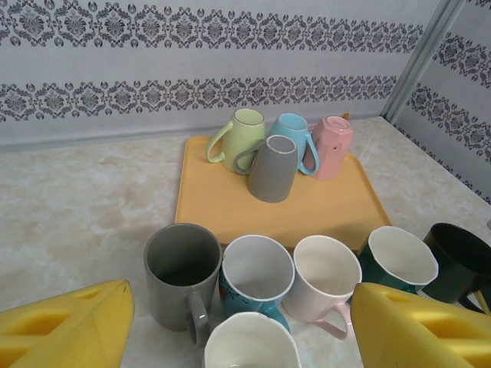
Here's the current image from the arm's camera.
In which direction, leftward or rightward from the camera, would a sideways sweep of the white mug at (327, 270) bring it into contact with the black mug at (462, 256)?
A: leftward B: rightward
B
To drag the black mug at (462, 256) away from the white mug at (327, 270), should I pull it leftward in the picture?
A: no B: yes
A
